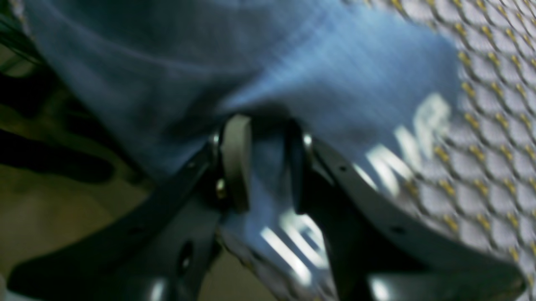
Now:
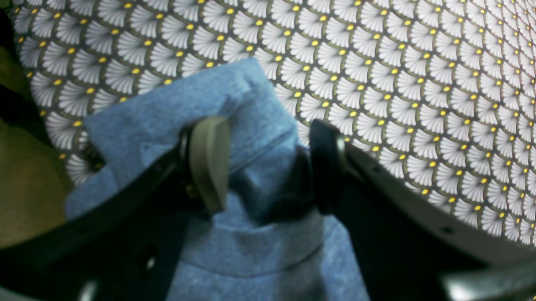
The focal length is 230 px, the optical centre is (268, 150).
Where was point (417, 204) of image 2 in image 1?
on the gripper
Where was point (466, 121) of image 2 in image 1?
out of view
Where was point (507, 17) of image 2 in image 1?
out of view
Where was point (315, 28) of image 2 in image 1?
out of view
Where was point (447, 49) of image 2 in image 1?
out of view
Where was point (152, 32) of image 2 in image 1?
out of view
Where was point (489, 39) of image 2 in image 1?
out of view
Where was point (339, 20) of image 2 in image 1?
out of view
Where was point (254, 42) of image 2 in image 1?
out of view
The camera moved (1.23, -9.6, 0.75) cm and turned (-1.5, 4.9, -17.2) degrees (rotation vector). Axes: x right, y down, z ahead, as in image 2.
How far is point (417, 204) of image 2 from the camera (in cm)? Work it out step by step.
Match in image 1: it moves with the camera, so can't triangulate
Depth ≈ 6.1 cm
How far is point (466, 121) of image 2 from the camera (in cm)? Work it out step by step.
Match in image 1: out of view, so can't triangulate
Depth ≈ 21.5 cm
